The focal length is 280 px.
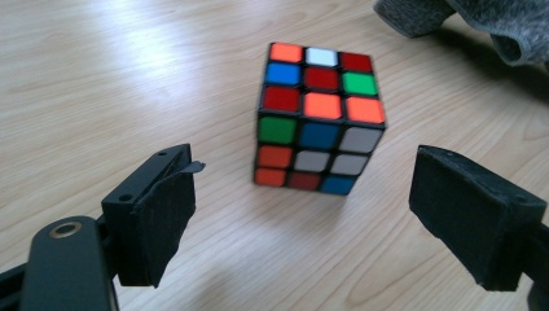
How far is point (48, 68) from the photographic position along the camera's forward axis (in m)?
0.20

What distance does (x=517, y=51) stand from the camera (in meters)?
0.23

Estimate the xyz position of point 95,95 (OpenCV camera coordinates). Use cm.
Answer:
(-12.4, -4.2, 19.3)

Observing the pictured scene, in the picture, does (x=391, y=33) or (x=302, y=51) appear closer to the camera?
(x=302, y=51)

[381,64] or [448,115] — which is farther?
[381,64]

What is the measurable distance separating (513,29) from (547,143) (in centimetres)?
9.0

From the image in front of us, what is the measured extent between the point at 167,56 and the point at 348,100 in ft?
0.55

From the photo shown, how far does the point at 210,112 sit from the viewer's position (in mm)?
193

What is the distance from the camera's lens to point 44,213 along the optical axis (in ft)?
0.46

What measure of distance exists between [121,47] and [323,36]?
0.584 ft

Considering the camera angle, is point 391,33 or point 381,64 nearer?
point 381,64

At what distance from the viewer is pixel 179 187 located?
0.09 meters

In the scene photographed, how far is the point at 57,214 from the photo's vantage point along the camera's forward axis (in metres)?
0.14

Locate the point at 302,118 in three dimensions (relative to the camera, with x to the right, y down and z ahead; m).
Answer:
(0.012, -0.015, 0.118)

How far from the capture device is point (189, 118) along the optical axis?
0.616 ft

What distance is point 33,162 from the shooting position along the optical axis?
0.16 meters

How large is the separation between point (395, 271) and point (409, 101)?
137 mm

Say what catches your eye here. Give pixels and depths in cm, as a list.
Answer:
- cube (317,117): 11.8 cm
